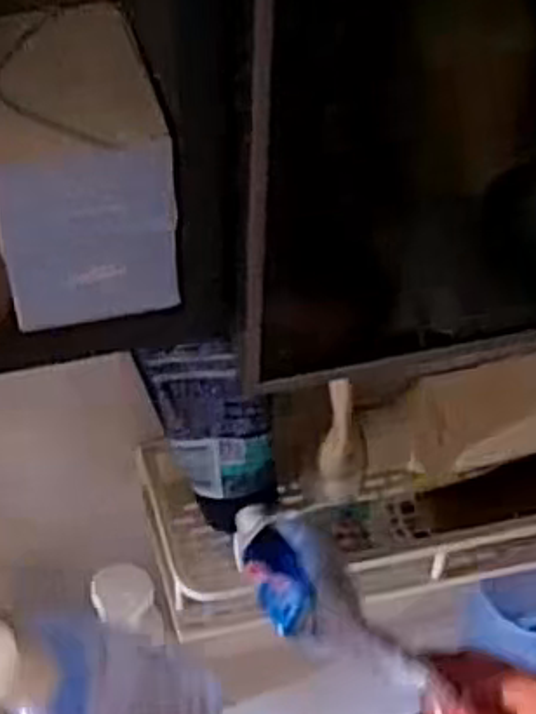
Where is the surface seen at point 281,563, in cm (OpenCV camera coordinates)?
(0.7, 10.4, 51.6)

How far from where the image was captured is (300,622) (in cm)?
49.5

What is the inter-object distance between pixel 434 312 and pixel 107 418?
0.289 metres

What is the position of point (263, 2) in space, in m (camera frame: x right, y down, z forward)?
(-0.003, -0.094, 0.300)

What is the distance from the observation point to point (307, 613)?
19.44 inches

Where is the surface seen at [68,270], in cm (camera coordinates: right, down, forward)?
(-7.2, -3.0, 37.5)

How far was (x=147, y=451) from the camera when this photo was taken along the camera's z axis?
60.8 centimetres

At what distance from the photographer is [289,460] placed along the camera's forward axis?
0.631 meters

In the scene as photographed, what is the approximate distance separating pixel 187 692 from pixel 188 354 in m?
0.175

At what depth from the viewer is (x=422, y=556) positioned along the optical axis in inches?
23.53

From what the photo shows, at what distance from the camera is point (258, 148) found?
1.092 ft

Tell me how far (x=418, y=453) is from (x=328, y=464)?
0.065 meters

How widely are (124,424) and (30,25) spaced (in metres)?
0.377

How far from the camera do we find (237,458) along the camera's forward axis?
1.877 ft

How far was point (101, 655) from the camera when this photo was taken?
0.396 meters

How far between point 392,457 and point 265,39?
36.2cm

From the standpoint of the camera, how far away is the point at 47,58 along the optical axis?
386mm
